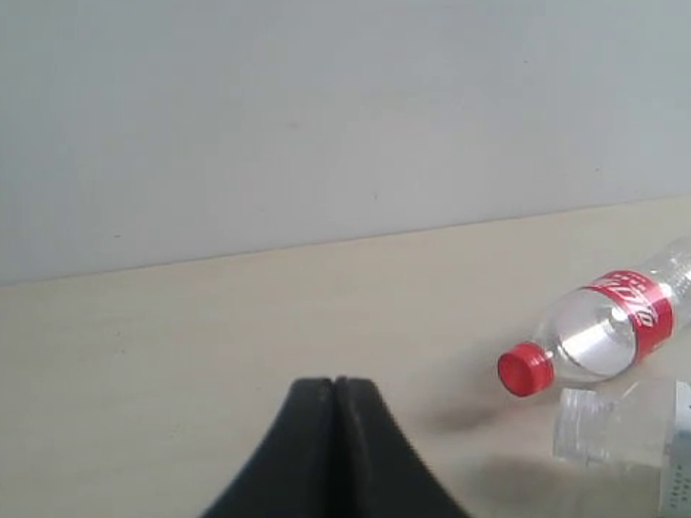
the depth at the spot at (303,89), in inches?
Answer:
25.4 inches
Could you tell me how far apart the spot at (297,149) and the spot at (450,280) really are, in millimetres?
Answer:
185 millimetres
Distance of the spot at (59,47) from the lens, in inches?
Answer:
22.8 inches
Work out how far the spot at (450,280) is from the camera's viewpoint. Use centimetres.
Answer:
64.5 centimetres
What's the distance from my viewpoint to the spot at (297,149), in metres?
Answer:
0.671 metres
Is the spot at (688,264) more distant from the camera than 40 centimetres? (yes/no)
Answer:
yes
